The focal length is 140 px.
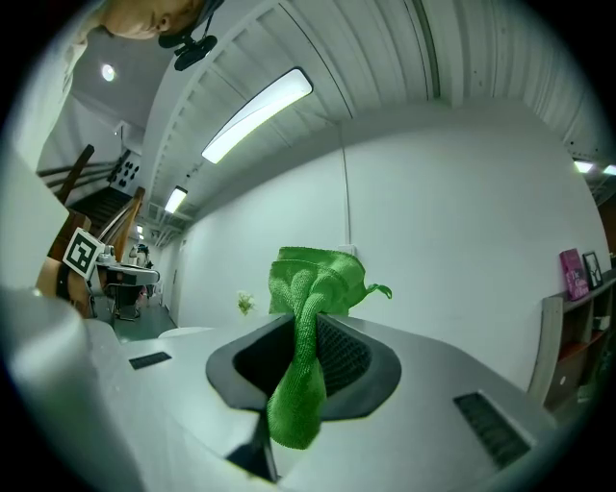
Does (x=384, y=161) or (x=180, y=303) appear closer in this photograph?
(x=384, y=161)

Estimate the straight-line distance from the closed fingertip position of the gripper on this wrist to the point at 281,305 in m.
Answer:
0.018

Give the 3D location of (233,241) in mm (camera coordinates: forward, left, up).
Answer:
(1423, 790, 28)

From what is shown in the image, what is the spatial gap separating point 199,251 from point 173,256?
7.935ft

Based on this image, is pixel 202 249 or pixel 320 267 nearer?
pixel 320 267

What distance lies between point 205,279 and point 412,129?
2536 mm

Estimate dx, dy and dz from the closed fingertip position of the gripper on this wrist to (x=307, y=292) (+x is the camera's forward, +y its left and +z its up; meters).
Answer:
(0.006, -0.006, 0.014)

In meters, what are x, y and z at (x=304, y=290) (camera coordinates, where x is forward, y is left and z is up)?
(0.113, 0.003, -0.037)

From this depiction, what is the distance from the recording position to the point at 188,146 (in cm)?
125.0

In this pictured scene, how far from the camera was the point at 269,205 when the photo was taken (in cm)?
124.6

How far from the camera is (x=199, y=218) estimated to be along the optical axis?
245.6cm

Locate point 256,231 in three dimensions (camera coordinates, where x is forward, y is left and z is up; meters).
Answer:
(1.239, 0.463, 0.117)

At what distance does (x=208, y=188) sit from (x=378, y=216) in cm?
261.3

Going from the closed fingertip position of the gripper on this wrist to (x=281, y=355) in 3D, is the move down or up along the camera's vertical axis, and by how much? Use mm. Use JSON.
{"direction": "down", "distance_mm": 21}

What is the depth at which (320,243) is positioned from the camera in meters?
0.857

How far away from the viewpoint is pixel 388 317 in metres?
0.556

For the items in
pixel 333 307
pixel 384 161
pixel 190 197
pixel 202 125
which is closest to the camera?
pixel 333 307

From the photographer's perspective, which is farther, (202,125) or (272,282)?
(202,125)

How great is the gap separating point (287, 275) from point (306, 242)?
2.585ft

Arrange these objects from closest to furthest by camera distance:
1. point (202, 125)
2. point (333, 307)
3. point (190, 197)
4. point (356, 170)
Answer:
point (333, 307)
point (356, 170)
point (202, 125)
point (190, 197)

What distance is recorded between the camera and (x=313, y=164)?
3.559 feet

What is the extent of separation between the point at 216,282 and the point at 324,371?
174.0 centimetres

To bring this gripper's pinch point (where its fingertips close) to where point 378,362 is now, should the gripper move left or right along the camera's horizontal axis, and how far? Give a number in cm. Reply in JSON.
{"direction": "right", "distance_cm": 3.5}

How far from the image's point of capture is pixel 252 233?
126.5 centimetres

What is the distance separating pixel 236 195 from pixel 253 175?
1.148 ft

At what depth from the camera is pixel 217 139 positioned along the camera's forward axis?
954 mm

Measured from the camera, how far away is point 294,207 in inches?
41.80
